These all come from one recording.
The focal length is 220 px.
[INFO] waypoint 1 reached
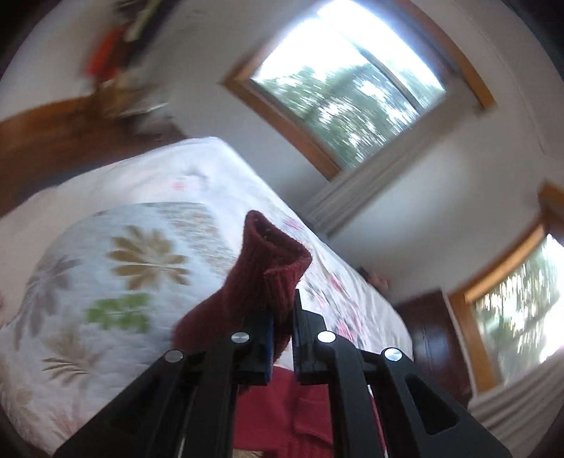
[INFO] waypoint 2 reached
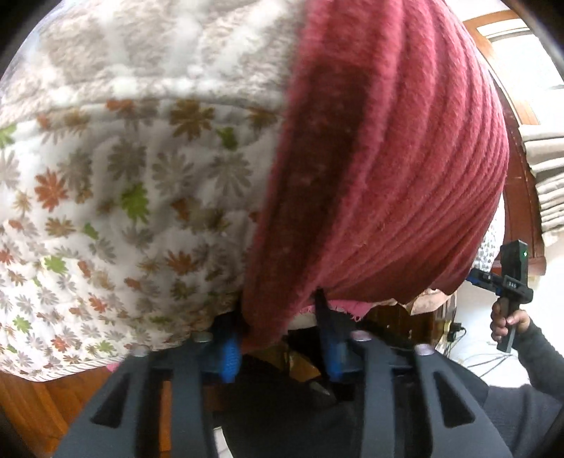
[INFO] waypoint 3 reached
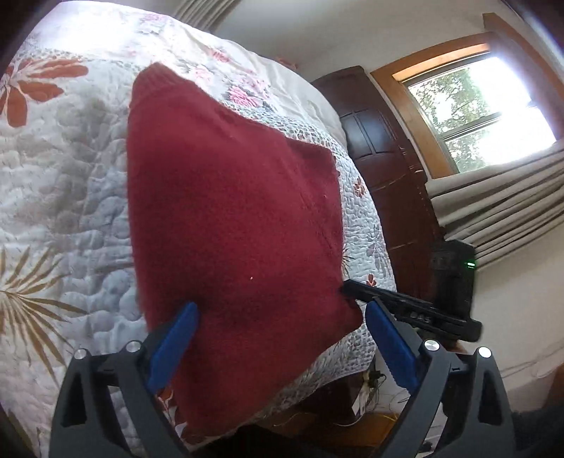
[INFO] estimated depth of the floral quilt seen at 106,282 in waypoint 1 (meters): 0.2
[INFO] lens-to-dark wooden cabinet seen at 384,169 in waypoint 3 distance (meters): 1.0
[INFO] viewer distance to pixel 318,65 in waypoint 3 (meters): 1.2
